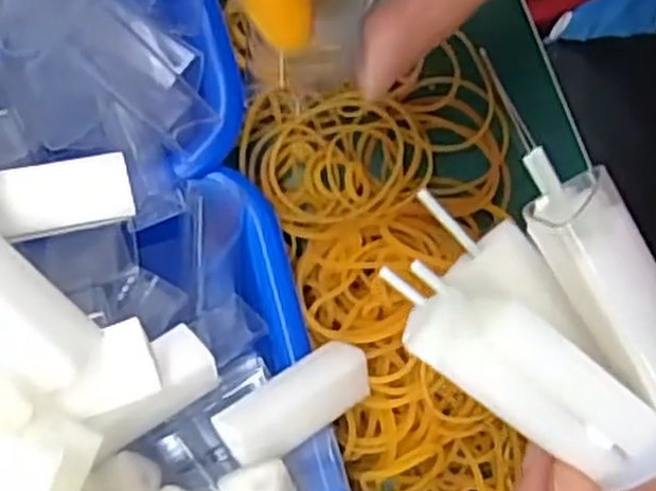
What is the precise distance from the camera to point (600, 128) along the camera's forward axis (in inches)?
18.09

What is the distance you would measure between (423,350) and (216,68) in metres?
0.14

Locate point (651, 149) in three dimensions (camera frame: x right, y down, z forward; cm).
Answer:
(18.3, -5.4, 45.4)

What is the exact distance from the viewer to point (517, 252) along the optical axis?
18.8 centimetres

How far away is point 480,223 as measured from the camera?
287 millimetres

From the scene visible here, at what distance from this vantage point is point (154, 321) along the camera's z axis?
0.900 ft

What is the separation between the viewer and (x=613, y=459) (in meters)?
0.17

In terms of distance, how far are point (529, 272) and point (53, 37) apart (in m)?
0.17

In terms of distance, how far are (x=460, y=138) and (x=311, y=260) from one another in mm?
73

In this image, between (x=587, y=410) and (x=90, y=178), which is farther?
(x=90, y=178)

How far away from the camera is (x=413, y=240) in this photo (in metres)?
0.28

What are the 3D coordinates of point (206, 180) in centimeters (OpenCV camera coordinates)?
(-3.9, -2.1, 27.4)

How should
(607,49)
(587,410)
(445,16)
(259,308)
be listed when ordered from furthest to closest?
1. (607,49)
2. (259,308)
3. (445,16)
4. (587,410)

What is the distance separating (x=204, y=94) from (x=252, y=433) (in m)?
0.11

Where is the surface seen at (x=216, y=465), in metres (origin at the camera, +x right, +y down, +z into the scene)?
(-0.033, 0.067, 0.257)

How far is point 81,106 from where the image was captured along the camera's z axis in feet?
0.89

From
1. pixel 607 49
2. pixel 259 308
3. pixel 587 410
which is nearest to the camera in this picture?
pixel 587 410

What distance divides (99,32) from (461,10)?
11.9 cm

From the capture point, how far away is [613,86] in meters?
0.45

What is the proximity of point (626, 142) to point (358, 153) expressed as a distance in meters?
0.23

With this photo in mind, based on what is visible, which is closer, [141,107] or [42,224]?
[42,224]

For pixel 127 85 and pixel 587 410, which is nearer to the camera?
pixel 587 410

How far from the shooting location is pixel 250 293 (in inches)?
10.65
